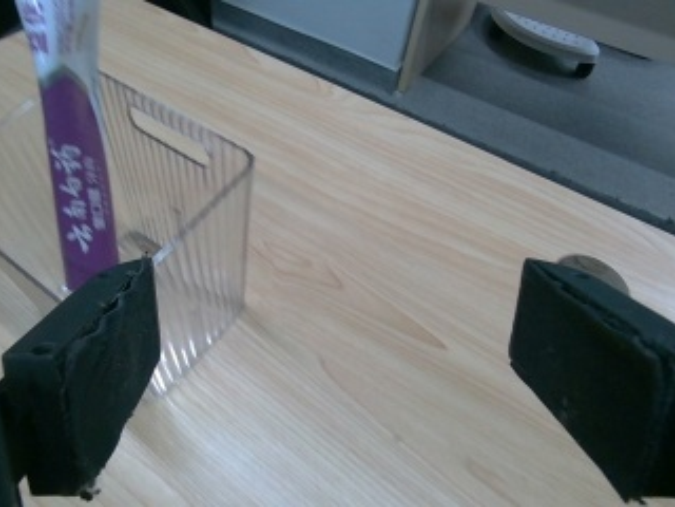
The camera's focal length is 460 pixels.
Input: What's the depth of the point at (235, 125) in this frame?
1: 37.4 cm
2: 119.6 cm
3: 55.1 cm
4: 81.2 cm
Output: 1
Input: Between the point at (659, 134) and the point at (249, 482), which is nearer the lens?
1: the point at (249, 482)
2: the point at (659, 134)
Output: 1
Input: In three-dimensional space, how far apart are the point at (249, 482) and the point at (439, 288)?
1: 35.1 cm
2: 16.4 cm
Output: 2
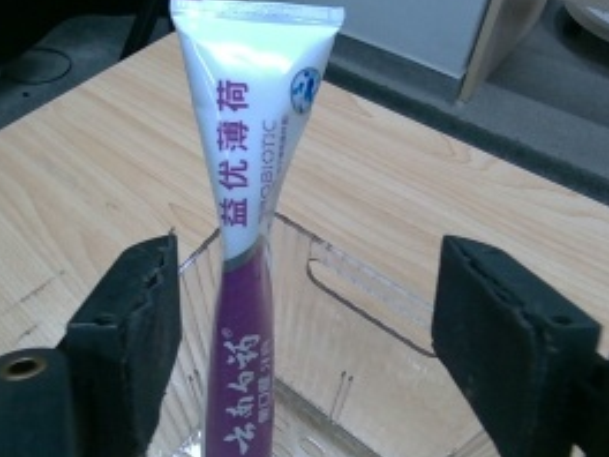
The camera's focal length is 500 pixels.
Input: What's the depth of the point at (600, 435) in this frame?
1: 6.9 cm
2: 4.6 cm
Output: 1
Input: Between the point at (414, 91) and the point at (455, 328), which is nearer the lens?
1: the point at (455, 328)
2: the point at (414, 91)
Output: 1
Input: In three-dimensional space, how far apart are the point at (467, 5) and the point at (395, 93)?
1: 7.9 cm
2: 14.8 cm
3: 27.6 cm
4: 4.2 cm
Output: 3
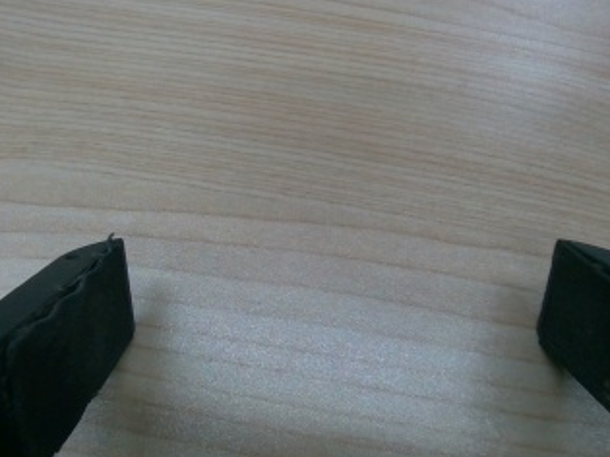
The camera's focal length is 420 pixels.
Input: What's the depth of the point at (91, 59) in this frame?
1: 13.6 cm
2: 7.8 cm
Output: 1
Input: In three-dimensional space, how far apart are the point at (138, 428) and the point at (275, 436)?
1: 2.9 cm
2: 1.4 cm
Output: 1
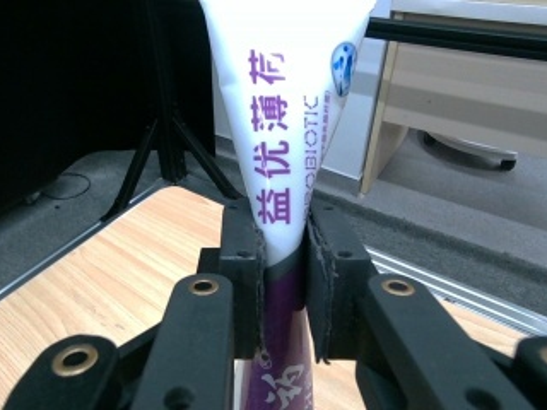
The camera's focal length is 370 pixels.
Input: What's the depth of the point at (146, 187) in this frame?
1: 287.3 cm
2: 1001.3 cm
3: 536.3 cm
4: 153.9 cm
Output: 4
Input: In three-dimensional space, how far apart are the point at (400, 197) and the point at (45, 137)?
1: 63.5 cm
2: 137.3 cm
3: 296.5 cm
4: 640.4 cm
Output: 2
